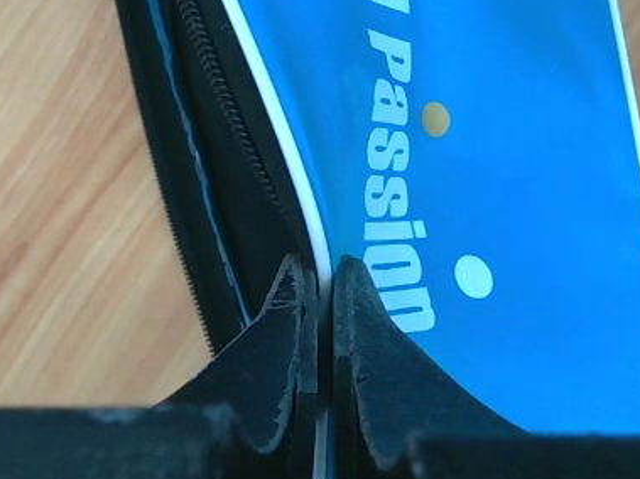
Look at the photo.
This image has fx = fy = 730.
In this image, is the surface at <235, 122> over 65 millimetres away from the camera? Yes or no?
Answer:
Yes.
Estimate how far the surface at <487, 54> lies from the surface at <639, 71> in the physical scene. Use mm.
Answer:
Approximately 89 millimetres.
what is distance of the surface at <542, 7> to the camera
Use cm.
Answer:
About 18.6 centimetres from the camera.
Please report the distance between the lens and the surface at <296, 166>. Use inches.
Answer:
I'd say 5.3 inches.
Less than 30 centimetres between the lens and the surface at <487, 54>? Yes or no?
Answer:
Yes.
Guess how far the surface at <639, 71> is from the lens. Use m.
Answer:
Roughly 0.237 metres from the viewpoint.
